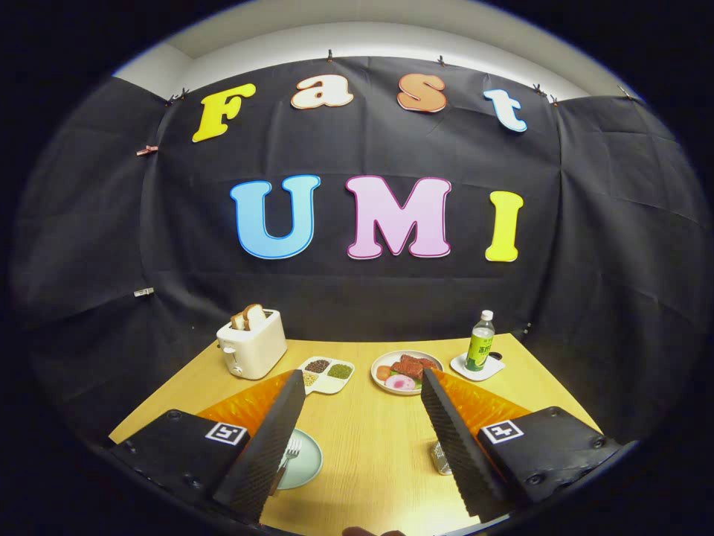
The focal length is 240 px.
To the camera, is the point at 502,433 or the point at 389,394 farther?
the point at 389,394

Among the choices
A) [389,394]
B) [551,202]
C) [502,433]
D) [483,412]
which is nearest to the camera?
[502,433]

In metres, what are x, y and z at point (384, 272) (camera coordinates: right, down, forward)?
(0.096, 0.019, 0.840)

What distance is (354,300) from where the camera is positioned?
0.861 m

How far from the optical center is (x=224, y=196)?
76.7 centimetres

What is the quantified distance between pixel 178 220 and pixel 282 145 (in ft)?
1.755

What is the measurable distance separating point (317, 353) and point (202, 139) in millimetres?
1060

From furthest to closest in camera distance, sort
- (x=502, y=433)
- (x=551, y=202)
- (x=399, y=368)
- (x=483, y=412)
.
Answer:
1. (x=551, y=202)
2. (x=399, y=368)
3. (x=483, y=412)
4. (x=502, y=433)

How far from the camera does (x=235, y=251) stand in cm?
81.9

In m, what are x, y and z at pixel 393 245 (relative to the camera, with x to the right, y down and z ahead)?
(0.124, -0.089, 0.815)

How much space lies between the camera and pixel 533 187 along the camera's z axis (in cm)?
76.6

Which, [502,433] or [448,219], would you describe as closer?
[502,433]

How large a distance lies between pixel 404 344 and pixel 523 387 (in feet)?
1.501

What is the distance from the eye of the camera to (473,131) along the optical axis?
0.720 metres

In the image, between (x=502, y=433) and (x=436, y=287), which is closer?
(x=502, y=433)

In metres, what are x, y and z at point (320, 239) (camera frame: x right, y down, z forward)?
(-0.124, -0.111, 0.811)

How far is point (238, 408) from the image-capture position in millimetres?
88

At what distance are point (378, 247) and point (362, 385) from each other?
0.503 metres

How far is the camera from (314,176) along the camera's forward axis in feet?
2.479

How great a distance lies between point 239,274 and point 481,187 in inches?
38.20

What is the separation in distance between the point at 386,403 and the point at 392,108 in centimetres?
106.9

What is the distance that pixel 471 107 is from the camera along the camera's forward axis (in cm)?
69.2

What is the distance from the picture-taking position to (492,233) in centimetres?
81.2
